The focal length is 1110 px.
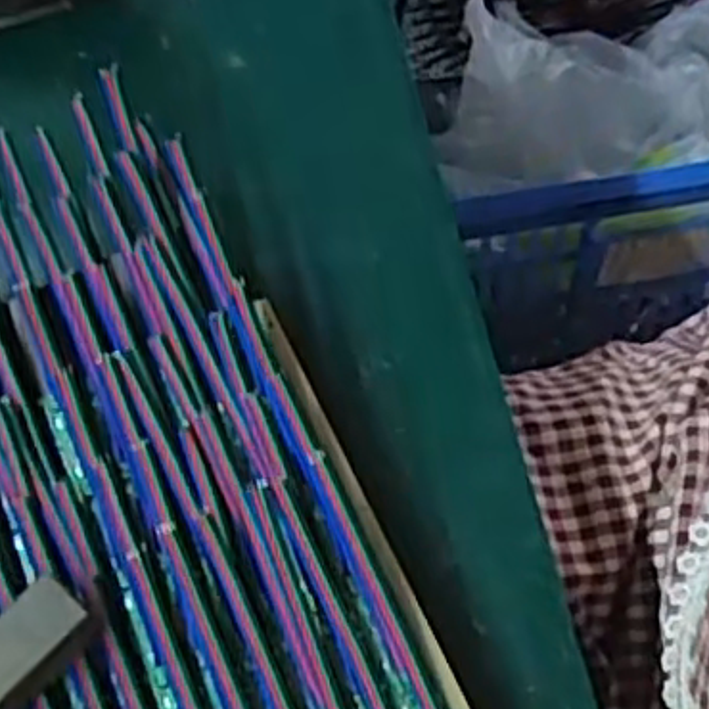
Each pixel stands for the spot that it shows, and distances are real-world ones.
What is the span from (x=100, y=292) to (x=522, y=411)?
186mm

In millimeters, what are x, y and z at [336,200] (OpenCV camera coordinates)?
(-6, -57, 427)

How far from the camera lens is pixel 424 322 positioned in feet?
1.316

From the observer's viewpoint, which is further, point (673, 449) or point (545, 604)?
point (673, 449)

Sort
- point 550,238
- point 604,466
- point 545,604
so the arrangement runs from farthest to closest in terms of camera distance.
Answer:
1. point 550,238
2. point 604,466
3. point 545,604

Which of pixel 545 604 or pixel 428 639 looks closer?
pixel 428 639

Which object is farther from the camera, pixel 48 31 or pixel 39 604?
pixel 48 31

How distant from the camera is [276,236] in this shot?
0.418m

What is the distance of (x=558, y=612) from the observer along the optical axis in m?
0.346

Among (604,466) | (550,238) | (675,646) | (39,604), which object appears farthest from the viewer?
(550,238)

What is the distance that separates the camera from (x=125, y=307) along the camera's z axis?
0.366 meters

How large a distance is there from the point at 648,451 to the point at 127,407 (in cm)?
22.4

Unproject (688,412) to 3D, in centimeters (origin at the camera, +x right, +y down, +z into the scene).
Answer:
(14.2, 2.5, 46.1)

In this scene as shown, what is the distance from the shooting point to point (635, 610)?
1.428 feet

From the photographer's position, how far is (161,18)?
0.483 meters

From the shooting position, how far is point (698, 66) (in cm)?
119.8

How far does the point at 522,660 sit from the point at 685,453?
0.146 metres

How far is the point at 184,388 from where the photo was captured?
1.143 feet

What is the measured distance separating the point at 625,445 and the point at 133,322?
8.43 inches

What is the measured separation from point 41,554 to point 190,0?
0.255 metres

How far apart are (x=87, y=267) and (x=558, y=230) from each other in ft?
1.674

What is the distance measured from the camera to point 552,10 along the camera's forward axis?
1238 millimetres

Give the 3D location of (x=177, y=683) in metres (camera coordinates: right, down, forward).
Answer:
(-0.050, 0.094, 0.314)
